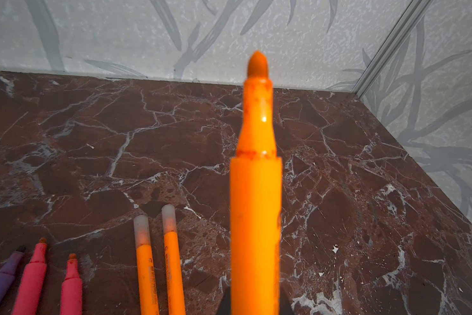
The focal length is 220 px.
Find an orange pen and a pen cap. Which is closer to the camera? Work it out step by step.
Orange pen: at (256, 167), depth ~ 5.6 cm
Pen cap: at (169, 219), depth ~ 26.7 cm
Compare the depths: 5.6 < 26.7
Closer: orange pen
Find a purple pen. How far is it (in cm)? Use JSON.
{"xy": [5, 276], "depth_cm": 19.0}
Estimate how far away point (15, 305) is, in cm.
18.1
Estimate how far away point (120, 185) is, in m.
0.284
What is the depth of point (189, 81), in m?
0.485
